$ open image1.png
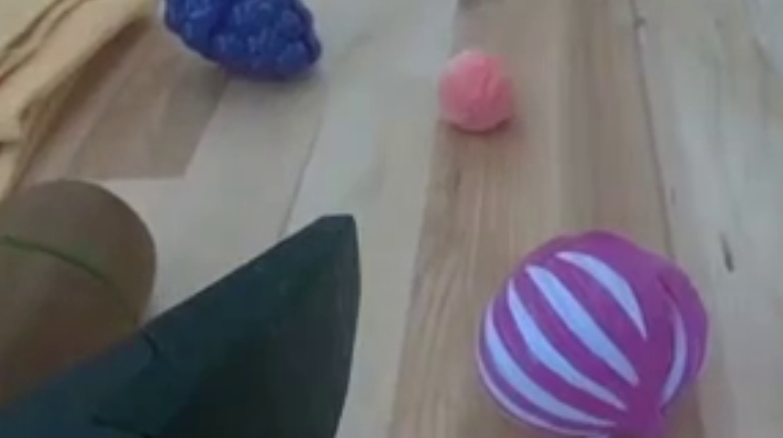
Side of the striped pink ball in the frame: right.
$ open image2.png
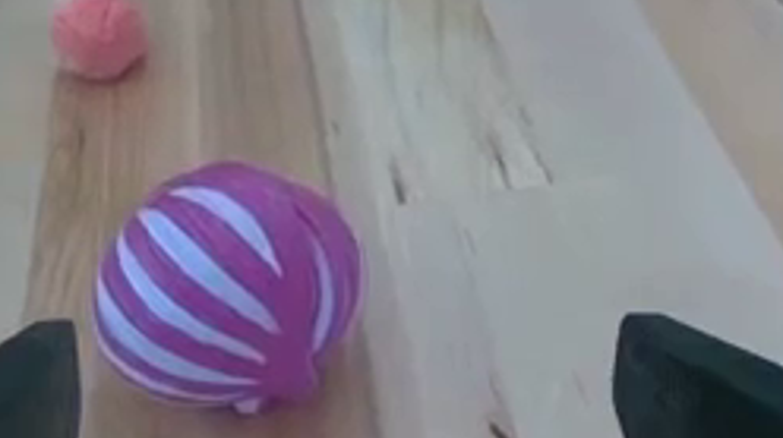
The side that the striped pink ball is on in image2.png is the left.
